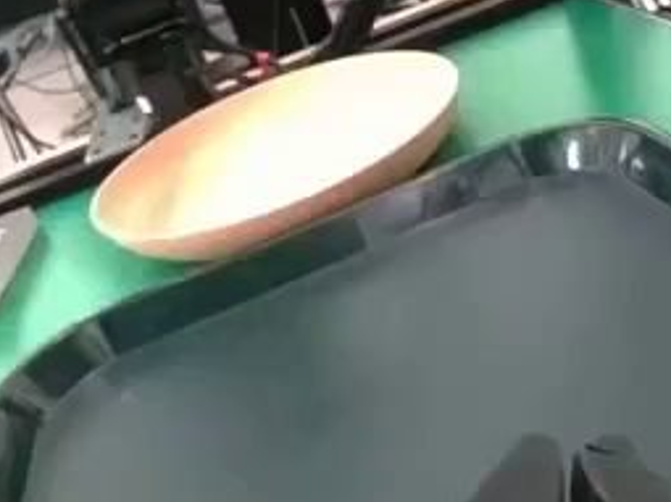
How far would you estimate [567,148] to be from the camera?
18.52 inches

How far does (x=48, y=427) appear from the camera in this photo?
44.5cm

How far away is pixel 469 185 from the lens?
1.568ft

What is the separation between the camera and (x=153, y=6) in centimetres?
73.2

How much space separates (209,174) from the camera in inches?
26.24

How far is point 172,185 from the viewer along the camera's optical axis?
65.9 centimetres

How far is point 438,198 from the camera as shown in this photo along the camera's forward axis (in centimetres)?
47.9

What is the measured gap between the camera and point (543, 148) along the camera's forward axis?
1.557ft

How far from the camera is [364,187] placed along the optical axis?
50.7 cm

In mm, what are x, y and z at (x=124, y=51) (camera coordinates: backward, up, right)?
(-746, 161, -165)
